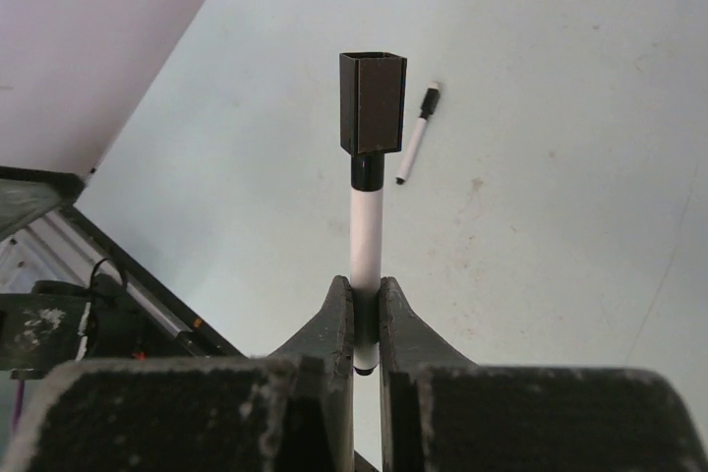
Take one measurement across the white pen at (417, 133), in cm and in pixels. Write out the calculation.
True size ≈ 11.2 cm
Opposite edges: (398, 184), (437, 83)
Size in the image = √((437 − 398)² + (184 − 83)²) = 108 px
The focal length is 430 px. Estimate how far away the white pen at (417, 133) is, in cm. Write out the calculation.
Depth = focal length × true size / size in the image = 430 × 11.2 / 108 = 44.6 cm
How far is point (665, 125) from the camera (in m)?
0.355
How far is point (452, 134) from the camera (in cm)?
42.2
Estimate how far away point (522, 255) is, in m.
0.369
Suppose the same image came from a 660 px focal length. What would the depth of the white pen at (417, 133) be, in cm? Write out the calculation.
Depth = focal length × true size / size in the image = 660 × 11.2 / 108 = 68.4 cm
